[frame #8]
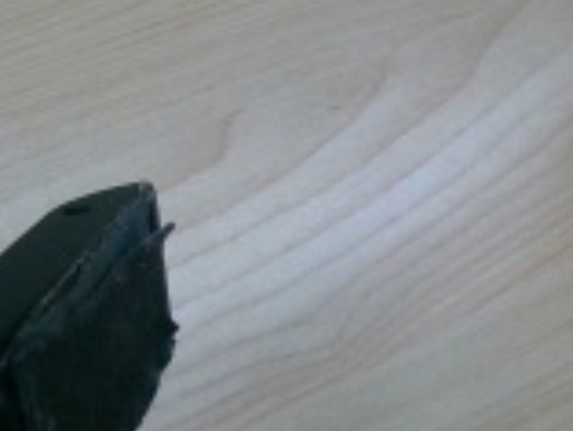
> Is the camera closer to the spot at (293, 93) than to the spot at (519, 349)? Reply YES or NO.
NO.
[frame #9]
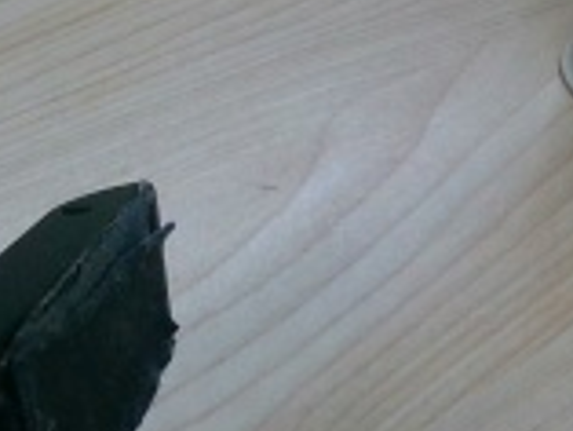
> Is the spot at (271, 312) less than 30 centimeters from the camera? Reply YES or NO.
YES.
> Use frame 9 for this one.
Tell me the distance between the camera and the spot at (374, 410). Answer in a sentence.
Measured from the camera, the spot at (374, 410) is 18 centimeters away.
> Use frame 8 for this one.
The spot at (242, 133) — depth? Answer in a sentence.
Looking through the camera, the spot at (242, 133) is about 23 centimeters away.
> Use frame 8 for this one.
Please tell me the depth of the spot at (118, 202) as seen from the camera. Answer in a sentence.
Along the camera's viewing axis, the spot at (118, 202) is 10 centimeters out.
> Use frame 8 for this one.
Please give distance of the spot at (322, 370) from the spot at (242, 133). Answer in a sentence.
The spot at (322, 370) and the spot at (242, 133) are 7 centimeters apart.
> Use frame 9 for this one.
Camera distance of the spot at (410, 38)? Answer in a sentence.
Seen from the camera, the spot at (410, 38) lies at a depth of 24 centimeters.
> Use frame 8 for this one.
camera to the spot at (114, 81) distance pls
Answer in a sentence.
The spot at (114, 81) lies at roughly 24 centimeters from the camera.
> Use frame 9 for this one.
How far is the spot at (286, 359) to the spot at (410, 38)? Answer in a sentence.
A straight line from the spot at (286, 359) to the spot at (410, 38) would be 11 centimeters long.
